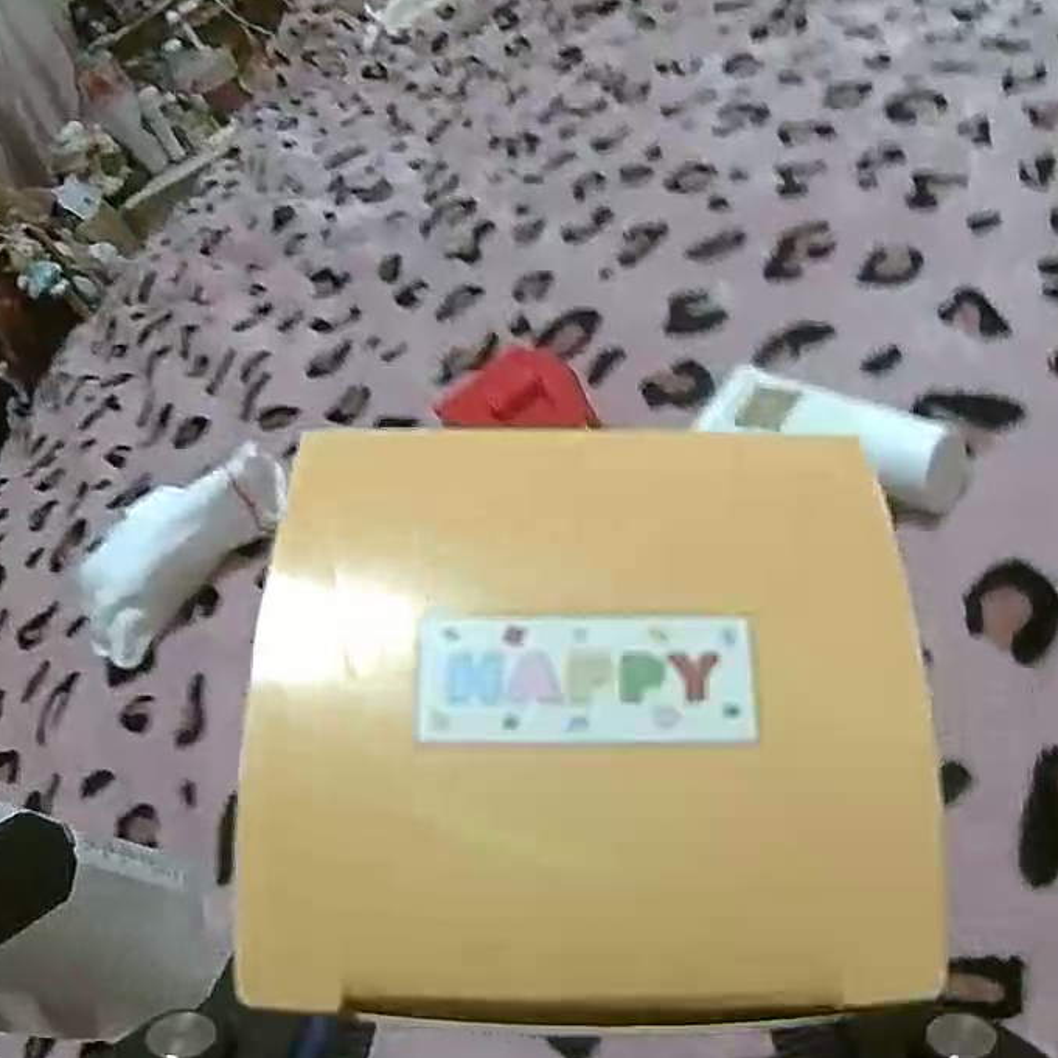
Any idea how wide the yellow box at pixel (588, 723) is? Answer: I'd put it at 60 mm.
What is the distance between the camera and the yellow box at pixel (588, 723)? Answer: Depth: 78 mm.
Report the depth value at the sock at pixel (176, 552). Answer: It's roughly 431 mm from the lens.
